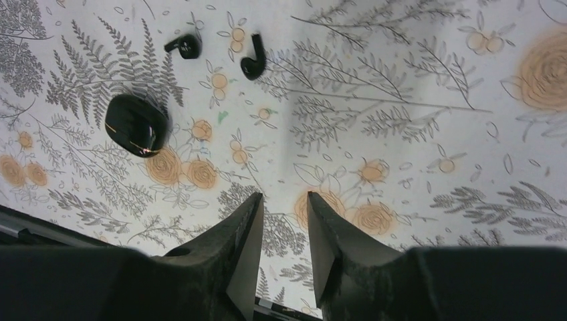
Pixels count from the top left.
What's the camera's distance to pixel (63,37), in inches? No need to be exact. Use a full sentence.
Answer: The camera is separated from pixel (63,37) by 10 in.
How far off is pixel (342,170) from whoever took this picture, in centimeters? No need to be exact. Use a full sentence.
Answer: Seen from the camera, pixel (342,170) lies at a depth of 21 cm.
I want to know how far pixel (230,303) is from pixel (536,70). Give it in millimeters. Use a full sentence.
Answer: Measured point to point, pixel (230,303) and pixel (536,70) are 200 mm apart.
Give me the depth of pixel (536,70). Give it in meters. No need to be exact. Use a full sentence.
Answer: Measured from the camera, pixel (536,70) is 0.16 m away.
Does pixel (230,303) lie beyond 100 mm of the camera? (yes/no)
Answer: No.
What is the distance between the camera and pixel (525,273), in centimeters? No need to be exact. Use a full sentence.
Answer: The camera sees pixel (525,273) at a depth of 3 cm.
